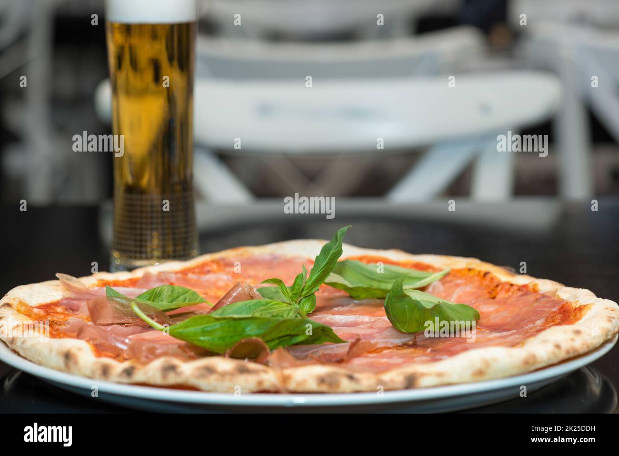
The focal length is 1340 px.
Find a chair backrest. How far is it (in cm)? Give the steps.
Location: (368, 111)
Edges: (195, 121), (559, 101)
Span in the image = √((559 - 195)² + (121 - 101)²) = 365 px
Actual span ≈ 35.3 cm
Depth = focal length × actual span / span in the image = 1340 × 35.3 / 365 = 129.6 cm
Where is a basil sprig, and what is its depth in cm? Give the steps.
Location: (246, 328)
Edges: (131, 307), (344, 340)
Span in the image = √((344 - 131)² + (340 - 307)²) = 216 px
Actual span ≈ 9.7 cm
Depth = focal length × actual span / span in the image = 1340 × 9.7 / 216 = 60.2 cm
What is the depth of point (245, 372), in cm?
58.8
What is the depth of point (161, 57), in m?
0.803
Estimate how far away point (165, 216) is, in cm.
80.8
